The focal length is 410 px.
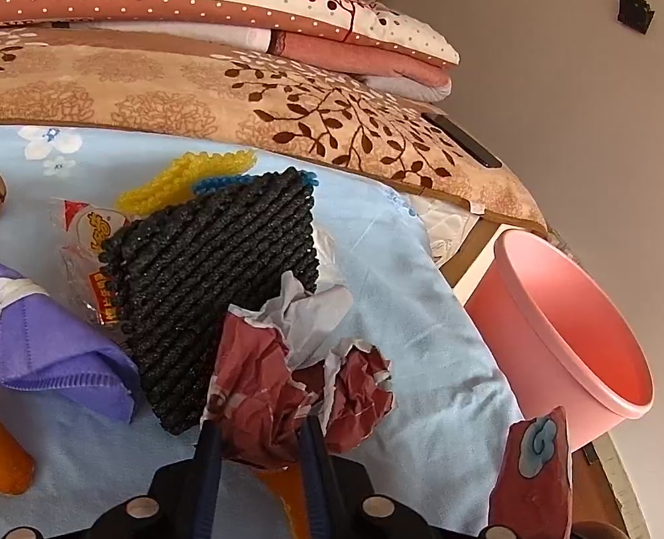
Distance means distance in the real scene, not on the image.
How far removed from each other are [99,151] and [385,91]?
1.983 ft

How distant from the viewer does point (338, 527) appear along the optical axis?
2.76 inches

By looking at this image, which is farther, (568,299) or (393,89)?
(393,89)

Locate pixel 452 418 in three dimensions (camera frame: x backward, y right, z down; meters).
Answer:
(-0.205, 0.068, 0.078)

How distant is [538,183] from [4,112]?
63.59 inches

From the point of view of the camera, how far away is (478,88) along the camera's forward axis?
168.5 centimetres

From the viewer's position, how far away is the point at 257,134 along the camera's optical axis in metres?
0.404

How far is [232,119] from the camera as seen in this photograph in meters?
0.392

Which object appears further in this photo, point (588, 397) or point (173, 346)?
point (588, 397)

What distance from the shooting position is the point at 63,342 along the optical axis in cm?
10.8

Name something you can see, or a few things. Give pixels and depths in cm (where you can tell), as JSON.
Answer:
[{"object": "black foam net", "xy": [219, 281]}, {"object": "pink bin", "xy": [584, 340], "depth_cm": 41.1}, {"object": "folded purple mask", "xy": [40, 340], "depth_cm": 10.5}, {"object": "crumpled red paper", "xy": [292, 393], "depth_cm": 12.8}]

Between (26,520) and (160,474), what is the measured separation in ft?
0.212

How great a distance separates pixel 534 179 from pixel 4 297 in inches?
65.48

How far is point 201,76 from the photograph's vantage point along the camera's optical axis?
0.415m

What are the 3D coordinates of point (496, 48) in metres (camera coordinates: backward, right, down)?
(-1.569, 0.789, -1.025)

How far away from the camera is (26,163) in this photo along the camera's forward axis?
8.14 inches

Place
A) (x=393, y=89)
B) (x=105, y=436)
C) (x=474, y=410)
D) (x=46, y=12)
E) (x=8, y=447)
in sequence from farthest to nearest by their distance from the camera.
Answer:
(x=393, y=89), (x=46, y=12), (x=474, y=410), (x=105, y=436), (x=8, y=447)

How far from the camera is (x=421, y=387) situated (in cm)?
21.3
